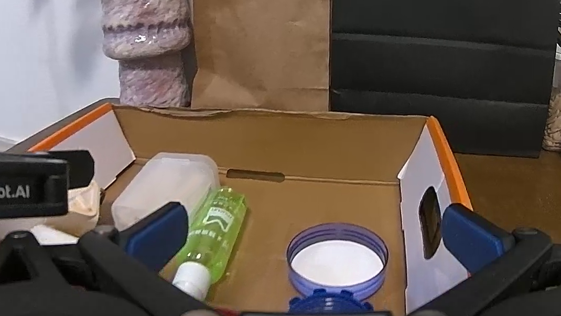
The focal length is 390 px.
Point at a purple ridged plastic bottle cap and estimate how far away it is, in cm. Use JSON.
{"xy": [334, 257], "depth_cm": 26.2}
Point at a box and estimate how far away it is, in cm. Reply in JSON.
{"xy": [386, 174], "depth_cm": 36.3}
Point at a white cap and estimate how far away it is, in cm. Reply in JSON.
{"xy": [191, 278], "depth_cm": 21.5}
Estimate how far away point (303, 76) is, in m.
0.487
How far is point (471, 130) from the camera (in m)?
0.421
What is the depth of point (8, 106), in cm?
78.2
